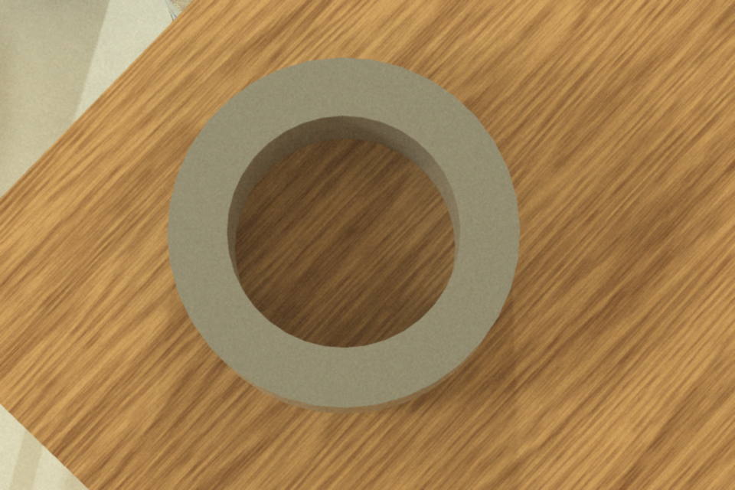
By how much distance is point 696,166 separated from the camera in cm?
83.1

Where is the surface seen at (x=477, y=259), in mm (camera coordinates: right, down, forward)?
(36, 5, 779)

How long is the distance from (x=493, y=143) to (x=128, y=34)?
498 millimetres

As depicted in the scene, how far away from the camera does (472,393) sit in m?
0.82

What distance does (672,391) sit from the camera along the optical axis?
822 millimetres

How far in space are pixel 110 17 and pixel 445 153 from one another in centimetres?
49.9

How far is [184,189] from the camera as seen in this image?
0.78m

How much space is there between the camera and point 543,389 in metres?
0.82

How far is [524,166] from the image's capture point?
831 millimetres

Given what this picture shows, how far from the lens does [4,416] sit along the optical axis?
48.20 inches

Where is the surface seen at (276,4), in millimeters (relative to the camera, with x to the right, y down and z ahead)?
(-32, -84, 838)

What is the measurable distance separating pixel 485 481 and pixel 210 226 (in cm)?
13.2

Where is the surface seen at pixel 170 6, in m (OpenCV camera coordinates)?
(-0.092, -0.111, 1.116)

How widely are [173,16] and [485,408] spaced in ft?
1.26

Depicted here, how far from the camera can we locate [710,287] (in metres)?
0.83

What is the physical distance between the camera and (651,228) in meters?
0.83

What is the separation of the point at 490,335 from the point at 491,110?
78 millimetres

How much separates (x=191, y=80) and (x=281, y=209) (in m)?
0.06
